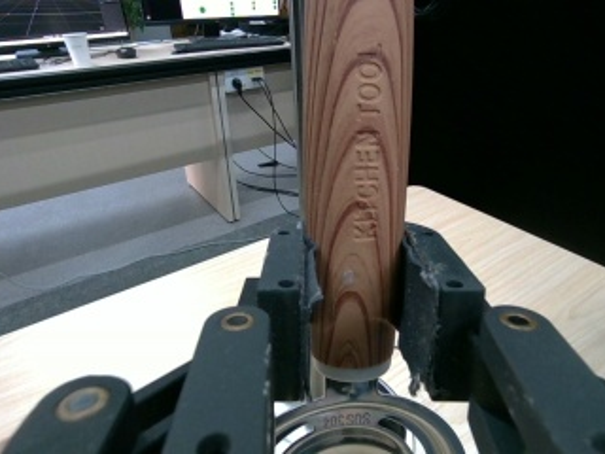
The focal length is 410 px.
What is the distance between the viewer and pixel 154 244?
2.241 m

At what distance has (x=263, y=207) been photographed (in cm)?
262.3

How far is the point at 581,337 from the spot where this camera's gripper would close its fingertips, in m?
0.442

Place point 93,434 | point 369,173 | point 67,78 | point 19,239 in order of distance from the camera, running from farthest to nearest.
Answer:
point 19,239 > point 67,78 > point 369,173 > point 93,434

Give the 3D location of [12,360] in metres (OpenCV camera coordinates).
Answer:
(-0.300, 0.138, 0.434)

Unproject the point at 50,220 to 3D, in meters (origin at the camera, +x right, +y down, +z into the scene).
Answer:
(-1.510, -0.040, 2.514)

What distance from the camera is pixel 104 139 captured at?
180.9cm

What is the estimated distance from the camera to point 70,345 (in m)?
0.450

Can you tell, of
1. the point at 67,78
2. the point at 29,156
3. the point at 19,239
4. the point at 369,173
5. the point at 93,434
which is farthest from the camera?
the point at 19,239

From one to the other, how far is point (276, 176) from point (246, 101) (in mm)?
956

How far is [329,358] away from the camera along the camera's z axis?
0.105 m

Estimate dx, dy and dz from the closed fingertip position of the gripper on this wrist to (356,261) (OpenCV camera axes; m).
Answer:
(-0.002, 0.001, -0.017)

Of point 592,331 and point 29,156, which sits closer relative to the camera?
point 592,331

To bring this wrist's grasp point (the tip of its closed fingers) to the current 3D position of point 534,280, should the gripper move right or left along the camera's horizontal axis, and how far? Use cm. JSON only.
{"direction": "right", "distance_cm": 28.7}

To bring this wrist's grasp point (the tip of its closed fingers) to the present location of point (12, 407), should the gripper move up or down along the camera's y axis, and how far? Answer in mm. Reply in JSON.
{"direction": "down", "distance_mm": 157}

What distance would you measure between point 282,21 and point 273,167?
1.012 m

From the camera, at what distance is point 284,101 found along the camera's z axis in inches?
88.43

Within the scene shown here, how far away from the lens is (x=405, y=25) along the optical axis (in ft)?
0.286

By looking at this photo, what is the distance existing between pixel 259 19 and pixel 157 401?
282.8 centimetres

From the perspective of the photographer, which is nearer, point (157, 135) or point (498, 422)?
point (498, 422)

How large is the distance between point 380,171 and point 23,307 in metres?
2.138

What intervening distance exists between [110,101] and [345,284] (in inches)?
76.07

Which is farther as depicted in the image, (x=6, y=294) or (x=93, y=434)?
(x=6, y=294)

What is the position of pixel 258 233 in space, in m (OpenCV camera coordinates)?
(-0.245, 0.037, 2.320)

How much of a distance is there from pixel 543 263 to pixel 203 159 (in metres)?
1.812

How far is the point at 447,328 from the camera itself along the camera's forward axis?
0.078 metres

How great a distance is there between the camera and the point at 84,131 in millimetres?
1752
